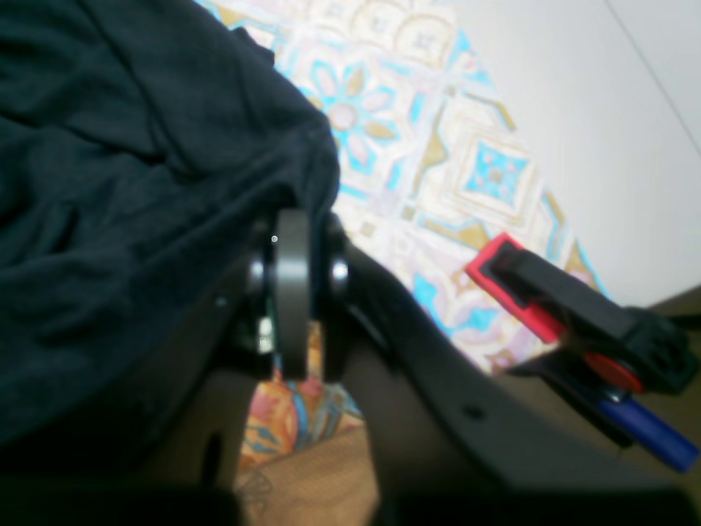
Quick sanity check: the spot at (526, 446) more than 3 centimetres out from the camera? yes
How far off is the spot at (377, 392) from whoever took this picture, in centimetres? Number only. 8.0
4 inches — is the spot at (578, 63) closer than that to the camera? no
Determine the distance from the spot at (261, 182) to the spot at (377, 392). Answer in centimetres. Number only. 12.9
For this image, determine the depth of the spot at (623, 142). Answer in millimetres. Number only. 240
